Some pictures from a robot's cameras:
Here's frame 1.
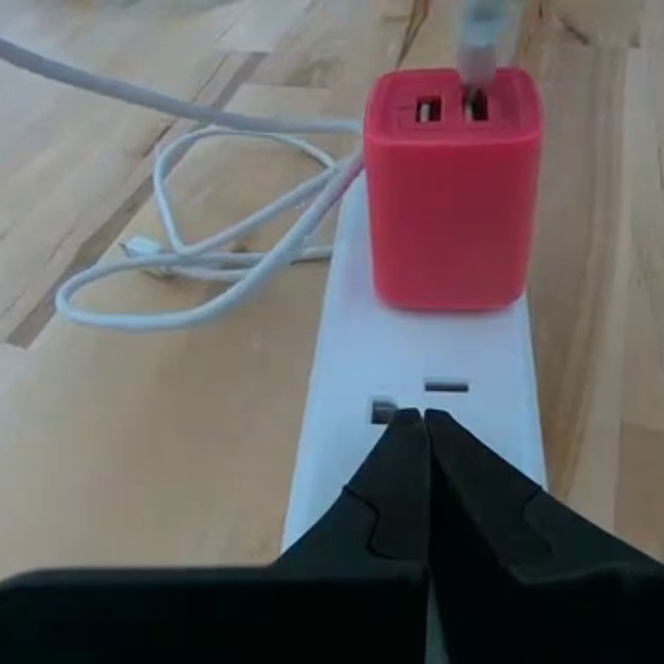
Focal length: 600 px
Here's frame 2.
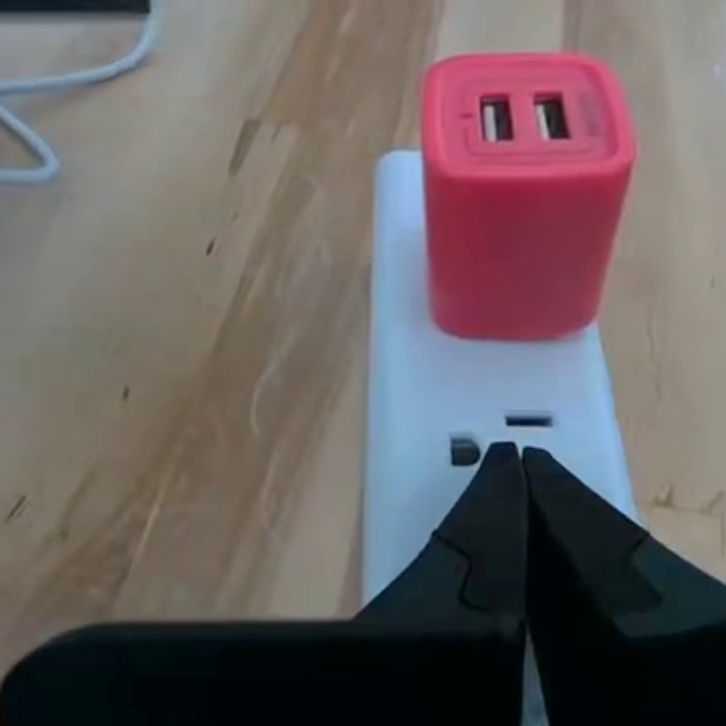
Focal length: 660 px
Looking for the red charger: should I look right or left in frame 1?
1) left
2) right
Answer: 2) right
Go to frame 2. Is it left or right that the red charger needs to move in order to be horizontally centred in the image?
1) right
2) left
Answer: 2) left
